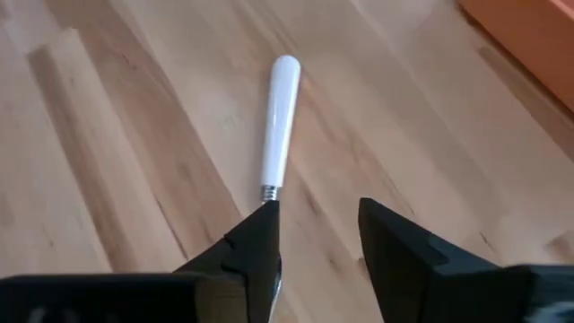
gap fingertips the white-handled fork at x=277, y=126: 8.8 cm
